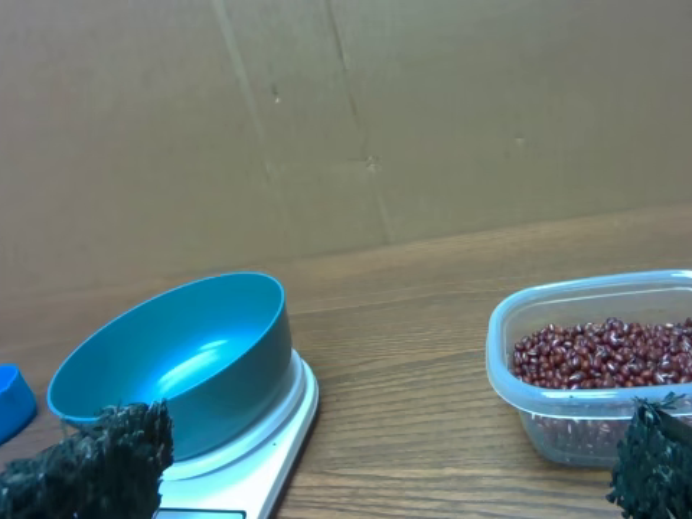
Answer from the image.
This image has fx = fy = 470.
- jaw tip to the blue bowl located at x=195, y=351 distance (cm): 36.8
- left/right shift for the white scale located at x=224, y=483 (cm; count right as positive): -11.7
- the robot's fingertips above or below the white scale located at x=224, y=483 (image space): above
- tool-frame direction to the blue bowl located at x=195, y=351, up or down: down
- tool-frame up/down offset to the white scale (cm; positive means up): -19.1
